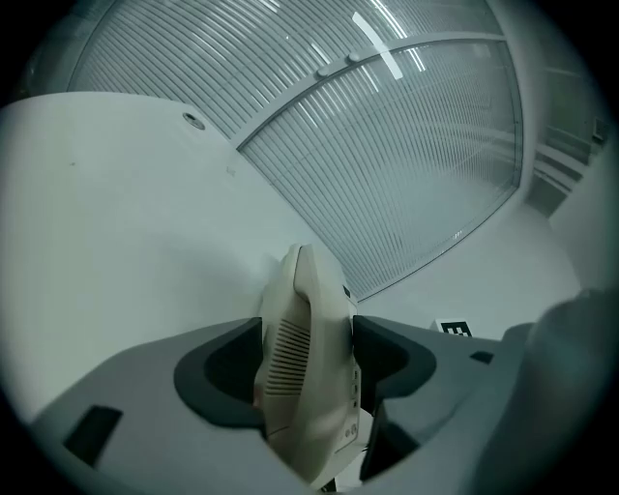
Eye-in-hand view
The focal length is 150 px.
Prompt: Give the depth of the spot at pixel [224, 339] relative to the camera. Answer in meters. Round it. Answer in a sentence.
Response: Looking through the camera, the spot at pixel [224, 339] is about 0.05 m away.

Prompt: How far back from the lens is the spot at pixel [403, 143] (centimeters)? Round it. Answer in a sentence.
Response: The z-distance from the camera to the spot at pixel [403, 143] is 41 cm.

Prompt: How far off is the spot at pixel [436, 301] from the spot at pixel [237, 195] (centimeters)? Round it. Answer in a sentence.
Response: A string stretched from the spot at pixel [237, 195] to the spot at pixel [436, 301] would measure 111 cm.

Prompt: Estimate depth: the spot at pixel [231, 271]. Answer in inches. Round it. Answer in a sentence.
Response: The camera is separated from the spot at pixel [231, 271] by 6 in.

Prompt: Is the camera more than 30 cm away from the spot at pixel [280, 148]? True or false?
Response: True.

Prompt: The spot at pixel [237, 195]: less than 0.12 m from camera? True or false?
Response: False.

